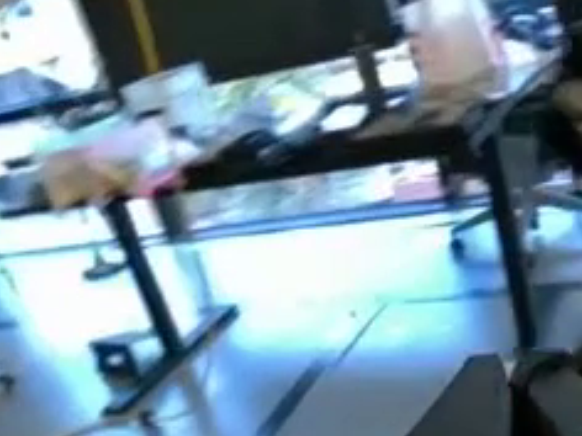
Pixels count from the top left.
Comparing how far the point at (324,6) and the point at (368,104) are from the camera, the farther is the point at (324,6).
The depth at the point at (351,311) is 3.11m.
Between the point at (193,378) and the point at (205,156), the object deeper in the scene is the point at (193,378).
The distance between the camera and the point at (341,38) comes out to 3.47m.
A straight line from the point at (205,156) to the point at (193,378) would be 1.02m long.
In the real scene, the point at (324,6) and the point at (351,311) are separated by 1.31m, point to point.
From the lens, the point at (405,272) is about 3.30m away.
